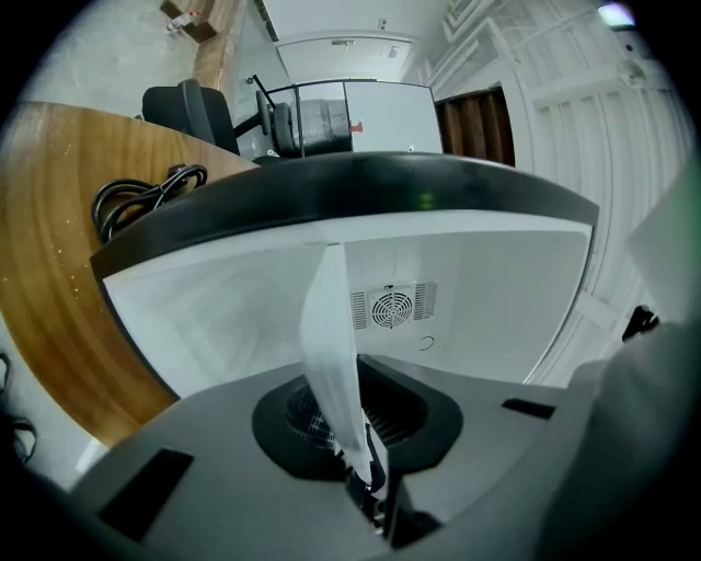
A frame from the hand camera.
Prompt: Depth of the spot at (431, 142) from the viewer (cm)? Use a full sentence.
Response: The spot at (431, 142) is at a depth of 115.3 cm.

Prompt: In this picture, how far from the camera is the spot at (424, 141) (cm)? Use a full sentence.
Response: Relative to the camera, the spot at (424, 141) sits at a depth of 115.6 cm.

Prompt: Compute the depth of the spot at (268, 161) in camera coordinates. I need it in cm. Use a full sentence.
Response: From the viewpoint of this photo, the spot at (268, 161) is 69.8 cm away.

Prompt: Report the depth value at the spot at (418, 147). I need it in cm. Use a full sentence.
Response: The distance from the camera to the spot at (418, 147) is 117.7 cm.

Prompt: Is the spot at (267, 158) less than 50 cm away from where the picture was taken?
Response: Nope

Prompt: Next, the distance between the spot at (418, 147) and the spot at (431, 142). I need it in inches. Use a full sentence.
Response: Taking depth into account, the spot at (418, 147) and the spot at (431, 142) are 5.2 in apart.

